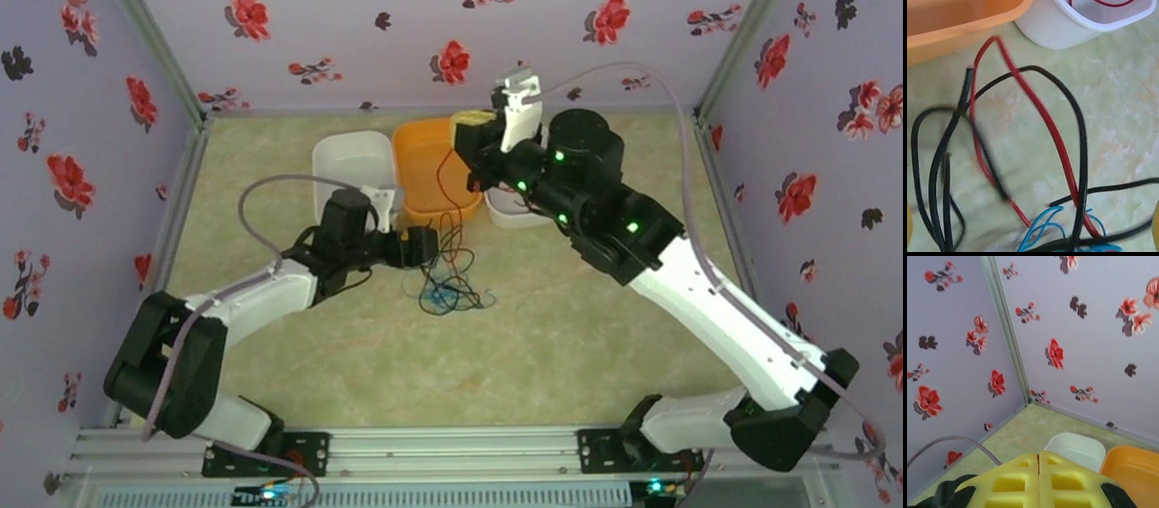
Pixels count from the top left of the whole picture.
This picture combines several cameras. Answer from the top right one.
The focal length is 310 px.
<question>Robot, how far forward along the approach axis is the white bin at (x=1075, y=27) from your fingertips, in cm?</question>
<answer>17.3 centimetres</answer>
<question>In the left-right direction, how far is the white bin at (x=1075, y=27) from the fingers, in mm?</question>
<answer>right by 33 millimetres</answer>
